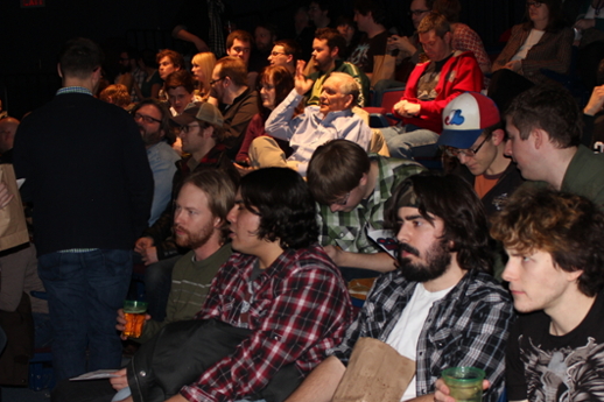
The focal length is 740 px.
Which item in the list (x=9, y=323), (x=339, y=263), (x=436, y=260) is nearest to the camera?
(x=436, y=260)

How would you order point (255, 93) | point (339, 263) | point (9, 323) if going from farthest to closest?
point (255, 93)
point (9, 323)
point (339, 263)

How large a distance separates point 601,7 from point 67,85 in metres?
4.52

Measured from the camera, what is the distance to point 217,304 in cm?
285

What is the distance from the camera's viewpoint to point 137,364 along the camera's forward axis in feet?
8.24

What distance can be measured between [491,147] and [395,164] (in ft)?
1.60

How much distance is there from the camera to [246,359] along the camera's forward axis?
247cm

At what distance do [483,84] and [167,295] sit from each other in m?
2.81

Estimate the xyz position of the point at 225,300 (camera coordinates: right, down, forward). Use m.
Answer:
(-0.29, 0.38, 2.82)

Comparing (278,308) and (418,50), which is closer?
(278,308)

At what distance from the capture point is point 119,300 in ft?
11.7

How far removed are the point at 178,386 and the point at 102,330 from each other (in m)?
1.20

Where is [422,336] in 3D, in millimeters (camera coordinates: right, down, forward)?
(351, 393, 2161)

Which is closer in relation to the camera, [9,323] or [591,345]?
[591,345]

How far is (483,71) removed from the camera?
606 cm

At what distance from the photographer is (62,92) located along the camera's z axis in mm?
3502

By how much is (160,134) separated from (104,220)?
1.63m

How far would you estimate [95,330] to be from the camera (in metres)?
3.57

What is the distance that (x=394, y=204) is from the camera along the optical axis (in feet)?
7.86

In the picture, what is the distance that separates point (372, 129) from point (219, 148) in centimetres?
102

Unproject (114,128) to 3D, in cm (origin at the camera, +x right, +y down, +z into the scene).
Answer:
(-88, -34, 348)

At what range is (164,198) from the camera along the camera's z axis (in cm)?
476

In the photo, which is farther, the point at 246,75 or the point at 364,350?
the point at 246,75
